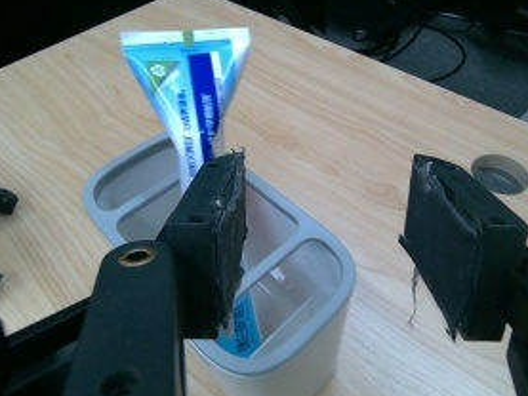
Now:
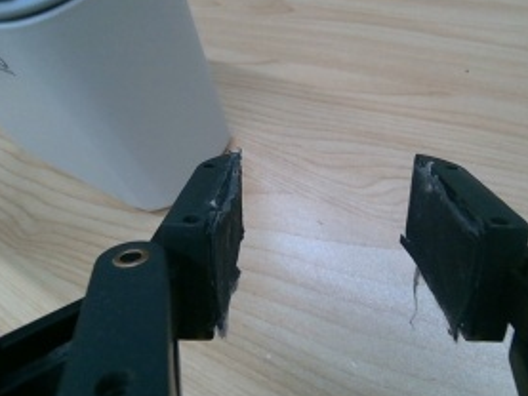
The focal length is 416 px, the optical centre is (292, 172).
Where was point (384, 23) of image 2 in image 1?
hidden
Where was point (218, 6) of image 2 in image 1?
[336, 176]
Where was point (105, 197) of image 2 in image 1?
[217, 385]
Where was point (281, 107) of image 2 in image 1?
[382, 334]
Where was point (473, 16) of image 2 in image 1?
out of view
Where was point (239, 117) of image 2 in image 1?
[343, 332]
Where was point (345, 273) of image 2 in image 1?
out of view
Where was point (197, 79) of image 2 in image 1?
[334, 348]
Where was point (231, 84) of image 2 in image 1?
hidden
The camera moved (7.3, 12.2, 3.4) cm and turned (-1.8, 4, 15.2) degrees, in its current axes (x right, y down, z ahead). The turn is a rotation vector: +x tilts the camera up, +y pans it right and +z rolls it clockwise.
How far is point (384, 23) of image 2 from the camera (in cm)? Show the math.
Match in image 1: hidden, so can't triangulate
Estimated depth: about 29.0 cm
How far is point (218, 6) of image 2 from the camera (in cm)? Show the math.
Match in image 1: (336, 176)
Lens distortion: small
Without the rotation = (336, 176) rotated by (1.8, -4, -15.2) degrees = (305, 155)
Parallax in y = 155 - 6 = 149 px
Pixels from centre = 155 - 172 = -17 px
Depth = (focal length * move down - pixels from centre * move ahead) / parallax = (416 * 12.2 - (-17) * 3.4) / 149 = (5075.2 - (-57.8)) / 149 = 5133 / 149 = 34.4 cm
